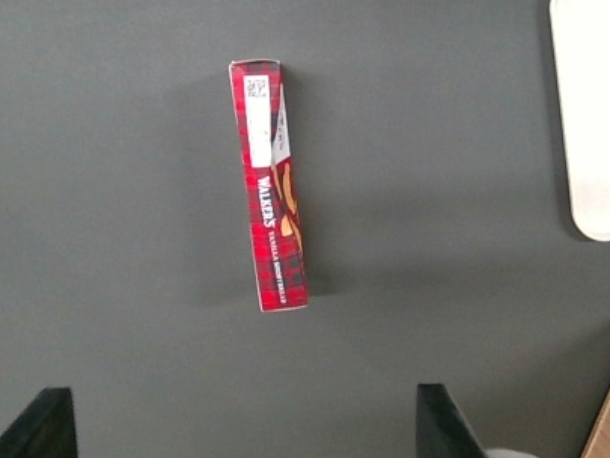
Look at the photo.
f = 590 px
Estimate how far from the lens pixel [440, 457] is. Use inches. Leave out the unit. 5.0
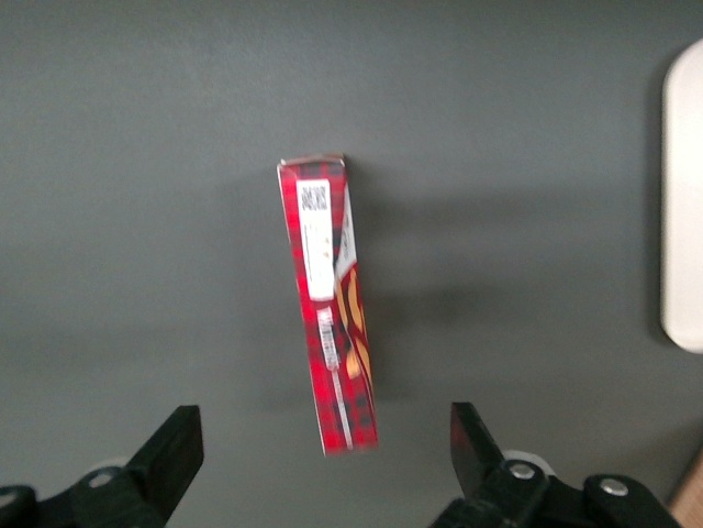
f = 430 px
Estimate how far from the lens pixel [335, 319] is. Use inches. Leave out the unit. 11.0
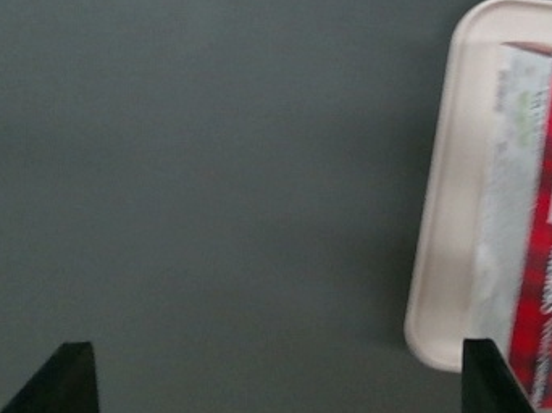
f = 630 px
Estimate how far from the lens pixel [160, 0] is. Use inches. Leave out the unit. 16.0
